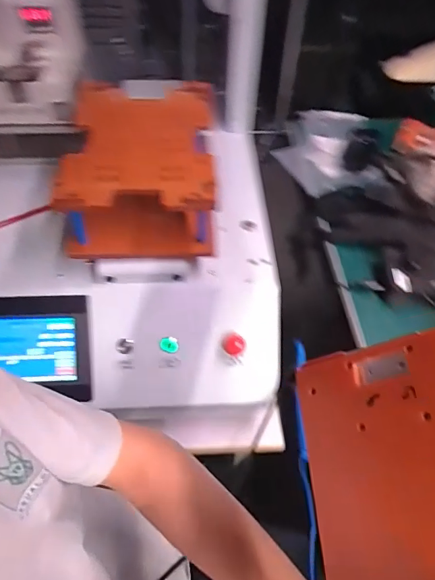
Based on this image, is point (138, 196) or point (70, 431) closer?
point (70, 431)

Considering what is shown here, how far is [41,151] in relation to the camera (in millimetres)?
695

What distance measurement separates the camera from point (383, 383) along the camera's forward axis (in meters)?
0.237

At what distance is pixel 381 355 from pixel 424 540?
0.294ft

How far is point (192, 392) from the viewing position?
0.614 metres

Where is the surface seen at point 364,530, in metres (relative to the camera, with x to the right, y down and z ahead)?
(0.078, 0.128, 0.237)

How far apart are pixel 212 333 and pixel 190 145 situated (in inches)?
9.79

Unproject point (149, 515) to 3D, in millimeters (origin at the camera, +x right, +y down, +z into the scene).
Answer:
(-60, 199, 394)

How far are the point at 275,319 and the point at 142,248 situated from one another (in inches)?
8.24

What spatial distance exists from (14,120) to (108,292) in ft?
0.905

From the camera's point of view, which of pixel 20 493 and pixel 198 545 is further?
pixel 198 545

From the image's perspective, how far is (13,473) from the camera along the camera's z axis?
31.1 cm

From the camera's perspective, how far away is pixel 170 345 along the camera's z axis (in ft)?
1.966

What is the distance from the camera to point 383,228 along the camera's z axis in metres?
0.648

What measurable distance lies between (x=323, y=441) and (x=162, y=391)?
14.84 inches

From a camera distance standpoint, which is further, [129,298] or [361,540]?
[129,298]

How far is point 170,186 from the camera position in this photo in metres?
0.534

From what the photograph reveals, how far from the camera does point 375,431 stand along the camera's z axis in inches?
9.27

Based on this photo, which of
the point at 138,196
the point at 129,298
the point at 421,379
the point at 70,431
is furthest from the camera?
the point at 129,298

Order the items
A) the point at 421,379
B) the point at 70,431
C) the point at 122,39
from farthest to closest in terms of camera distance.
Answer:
the point at 122,39
the point at 70,431
the point at 421,379

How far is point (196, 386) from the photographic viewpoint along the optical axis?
614mm

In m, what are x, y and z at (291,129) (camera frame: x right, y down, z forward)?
(0.133, -0.289, 0.802)

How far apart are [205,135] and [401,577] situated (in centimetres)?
65.2
